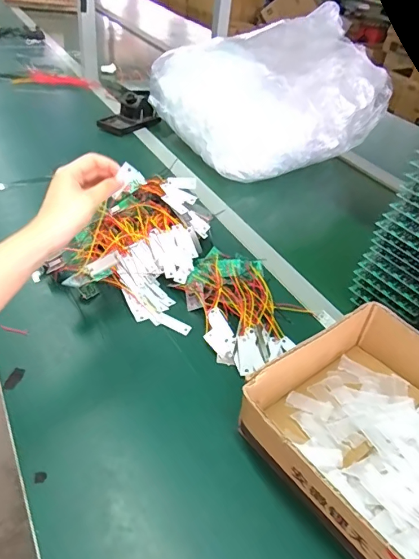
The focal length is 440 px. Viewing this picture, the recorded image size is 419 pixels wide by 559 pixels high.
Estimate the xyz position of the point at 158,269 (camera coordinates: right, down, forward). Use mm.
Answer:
(-73, -14, 629)

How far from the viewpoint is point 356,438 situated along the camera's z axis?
452 millimetres

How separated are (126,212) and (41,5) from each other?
6.602 ft

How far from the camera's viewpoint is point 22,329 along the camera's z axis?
1.793 feet

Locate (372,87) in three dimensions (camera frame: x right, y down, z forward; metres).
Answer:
(0.334, -0.395, 0.907)

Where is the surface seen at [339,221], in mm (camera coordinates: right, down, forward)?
(340, -150, 1151)

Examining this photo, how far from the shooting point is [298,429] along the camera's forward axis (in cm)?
45.6

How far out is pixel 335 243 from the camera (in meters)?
1.177

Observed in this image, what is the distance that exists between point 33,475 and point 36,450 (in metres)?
0.026

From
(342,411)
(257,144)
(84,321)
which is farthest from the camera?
(257,144)

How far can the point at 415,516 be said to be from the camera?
37.6cm

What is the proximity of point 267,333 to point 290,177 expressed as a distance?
501mm

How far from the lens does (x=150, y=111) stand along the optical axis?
1.116 m

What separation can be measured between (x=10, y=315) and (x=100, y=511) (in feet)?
0.902

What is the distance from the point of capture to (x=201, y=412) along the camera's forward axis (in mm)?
485

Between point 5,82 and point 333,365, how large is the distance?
120.5 centimetres

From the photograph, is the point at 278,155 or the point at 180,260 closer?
the point at 180,260

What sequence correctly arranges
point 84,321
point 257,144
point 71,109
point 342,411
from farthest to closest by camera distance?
1. point 71,109
2. point 257,144
3. point 84,321
4. point 342,411

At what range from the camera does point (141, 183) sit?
0.722 meters

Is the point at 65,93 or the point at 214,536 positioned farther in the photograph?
the point at 65,93

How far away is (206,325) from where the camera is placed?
0.554 metres

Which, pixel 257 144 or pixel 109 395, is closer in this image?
pixel 109 395

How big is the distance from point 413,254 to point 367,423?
0.223 metres
